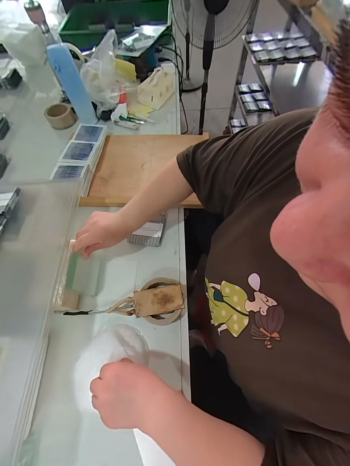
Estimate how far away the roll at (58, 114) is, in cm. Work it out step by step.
Edges: (52, 104), (68, 128)
Physical size ≈ 10.9 cm
Size in pixels = √((68 - 52)² + (128 - 104)²) = 29 px
Focal length ≈ 200 px
Distance = focal length × physical size / size in pixels = 200 × 10.9 / 29 = 75.2 cm
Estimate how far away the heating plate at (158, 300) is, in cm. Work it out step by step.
Edges: (134, 305), (183, 296)
Physical size ≈ 10.3 cm
Size in pixels = √((183 - 134)² + (305 - 296)²) = 50 px
Distance = focal length × physical size / size in pixels = 200 × 10.3 / 50 = 41.2 cm
